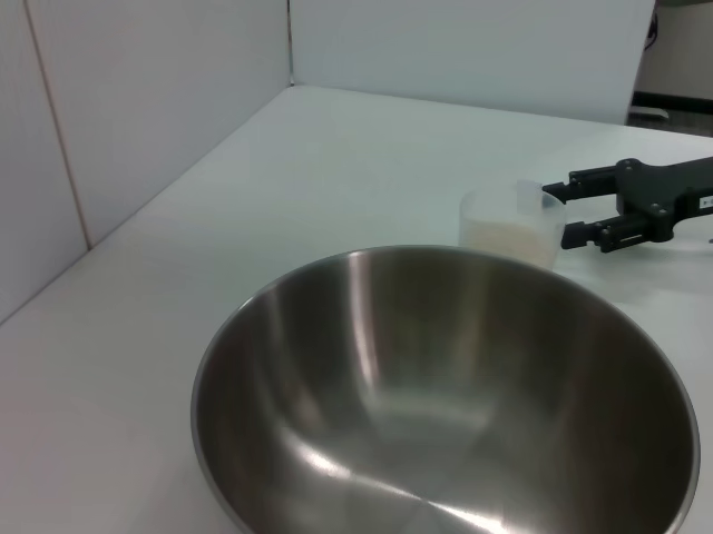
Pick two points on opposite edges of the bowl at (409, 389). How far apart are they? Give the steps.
Physical size ≈ 21.6 cm
Opposite edges: (194, 390), (684, 390)
Size in the image = 684 - 194 = 490 px
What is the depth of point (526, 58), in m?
0.742
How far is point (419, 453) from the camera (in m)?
0.382
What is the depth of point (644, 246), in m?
0.553
